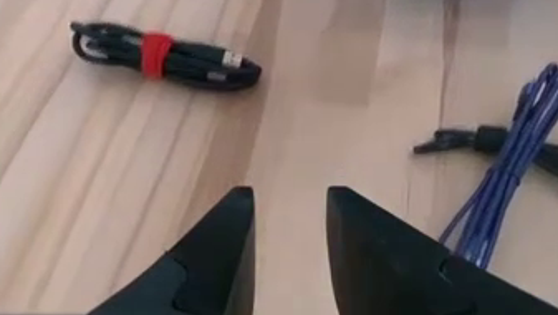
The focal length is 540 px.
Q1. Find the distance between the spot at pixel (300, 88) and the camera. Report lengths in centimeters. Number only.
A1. 36

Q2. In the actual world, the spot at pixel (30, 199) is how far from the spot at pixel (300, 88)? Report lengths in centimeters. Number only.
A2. 18

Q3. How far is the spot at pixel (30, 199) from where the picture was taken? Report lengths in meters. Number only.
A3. 0.31

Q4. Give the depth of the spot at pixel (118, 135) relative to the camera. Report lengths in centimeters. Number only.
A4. 34

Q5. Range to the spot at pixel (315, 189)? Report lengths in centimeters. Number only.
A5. 32

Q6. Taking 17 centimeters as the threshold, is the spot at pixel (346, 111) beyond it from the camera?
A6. Yes.

